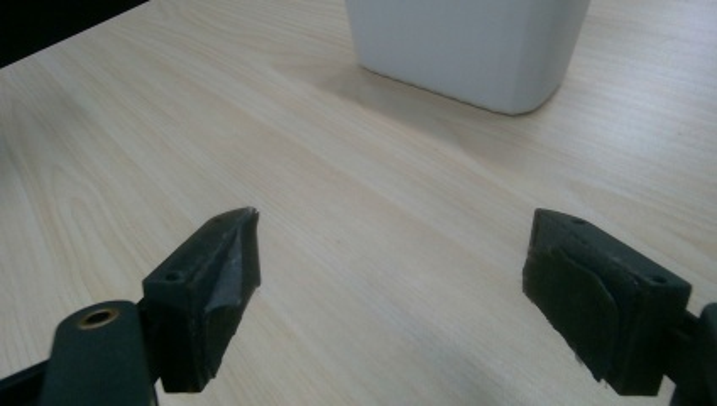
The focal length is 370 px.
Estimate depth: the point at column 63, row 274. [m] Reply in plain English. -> Looks like 0.205m.
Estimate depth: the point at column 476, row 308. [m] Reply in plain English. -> Looks like 0.156m.
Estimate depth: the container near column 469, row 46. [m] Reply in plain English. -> Looks like 0.204m.
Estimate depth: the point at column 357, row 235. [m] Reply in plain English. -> Looks like 0.188m.
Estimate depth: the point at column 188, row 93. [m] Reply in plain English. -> Looks like 0.304m.
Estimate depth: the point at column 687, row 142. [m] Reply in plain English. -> Looks like 0.192m.
